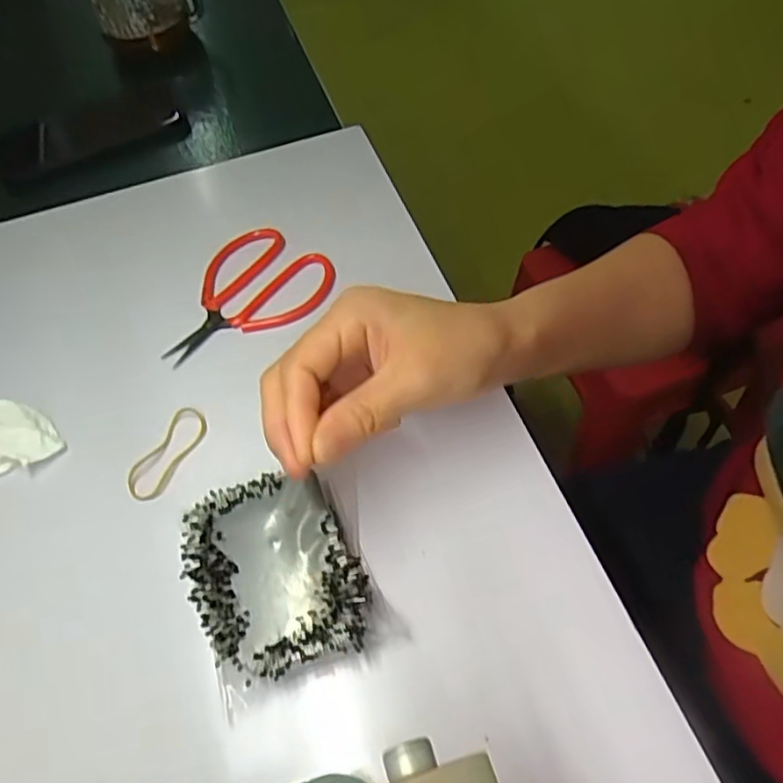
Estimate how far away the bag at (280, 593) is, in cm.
28.7
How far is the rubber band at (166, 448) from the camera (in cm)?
33.6
